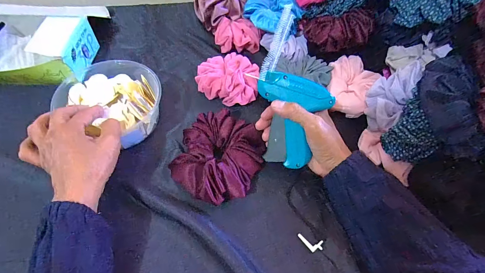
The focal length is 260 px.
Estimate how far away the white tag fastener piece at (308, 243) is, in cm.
32.4
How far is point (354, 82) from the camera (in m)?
0.427
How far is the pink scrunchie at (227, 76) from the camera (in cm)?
45.2
